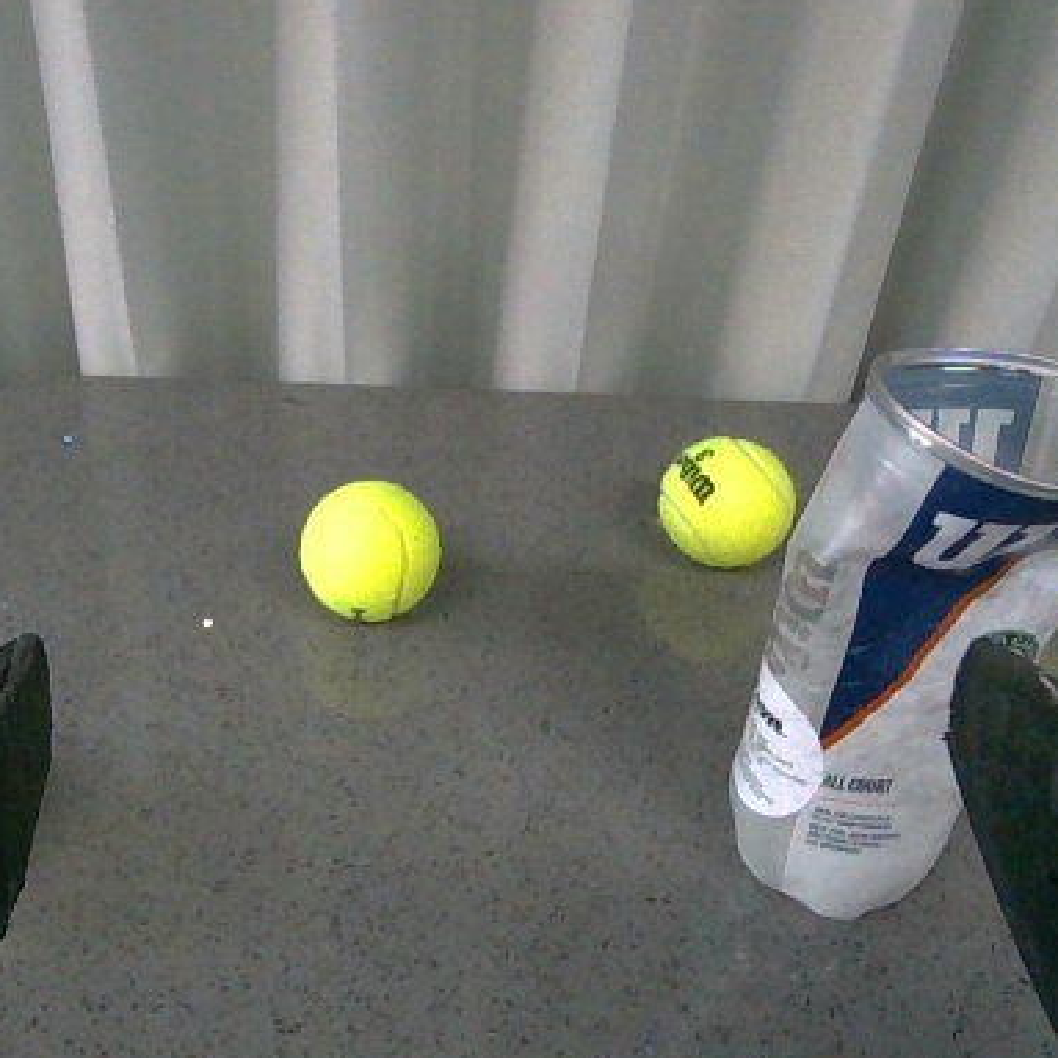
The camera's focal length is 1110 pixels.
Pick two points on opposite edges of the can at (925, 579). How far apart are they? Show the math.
Real size ~ 21.3 cm
Endpoints: (771, 888), (1037, 357)
Size in the image = sqrt((1037 - 771)**2 + (888 - 357)**2) = 594 px
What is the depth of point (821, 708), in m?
0.362
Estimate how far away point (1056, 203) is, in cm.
66.7
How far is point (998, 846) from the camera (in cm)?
9.3
